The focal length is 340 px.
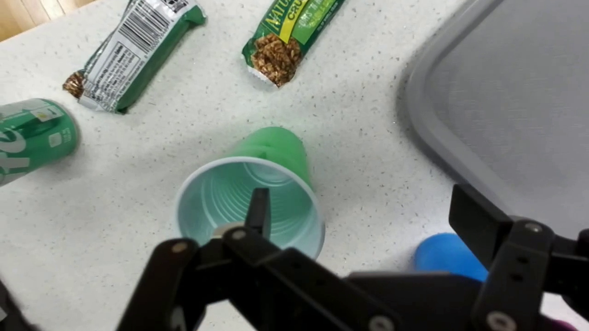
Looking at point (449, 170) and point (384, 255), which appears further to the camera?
point (384, 255)

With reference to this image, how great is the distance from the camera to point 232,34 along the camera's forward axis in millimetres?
273

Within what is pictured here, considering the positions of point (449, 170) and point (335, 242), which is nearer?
point (449, 170)

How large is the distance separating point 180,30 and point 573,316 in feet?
1.550

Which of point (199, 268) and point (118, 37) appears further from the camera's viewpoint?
point (118, 37)

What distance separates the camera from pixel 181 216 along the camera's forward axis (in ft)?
0.681

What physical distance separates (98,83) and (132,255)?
7.61 inches

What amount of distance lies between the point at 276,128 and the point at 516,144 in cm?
20.5

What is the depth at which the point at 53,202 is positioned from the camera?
1.149 ft

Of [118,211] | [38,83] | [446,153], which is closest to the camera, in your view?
[446,153]

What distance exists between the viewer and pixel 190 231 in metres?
0.218

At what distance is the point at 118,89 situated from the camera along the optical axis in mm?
275

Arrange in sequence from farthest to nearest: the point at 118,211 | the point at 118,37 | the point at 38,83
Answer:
the point at 118,211 → the point at 38,83 → the point at 118,37

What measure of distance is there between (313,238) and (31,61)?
0.953 feet

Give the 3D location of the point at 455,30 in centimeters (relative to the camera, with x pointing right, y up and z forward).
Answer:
(11.4, 9.5, 24.3)

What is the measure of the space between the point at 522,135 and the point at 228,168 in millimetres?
247

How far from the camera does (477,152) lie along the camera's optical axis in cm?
29.2

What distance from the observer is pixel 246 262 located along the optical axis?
0.098m

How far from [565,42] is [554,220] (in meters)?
0.160

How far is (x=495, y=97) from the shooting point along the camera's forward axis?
0.273m

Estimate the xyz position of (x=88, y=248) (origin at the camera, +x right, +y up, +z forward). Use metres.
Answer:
(-0.230, -0.096, 0.370)

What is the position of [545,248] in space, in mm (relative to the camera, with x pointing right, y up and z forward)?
(72, -25, 98)

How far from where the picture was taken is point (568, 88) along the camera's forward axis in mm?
266
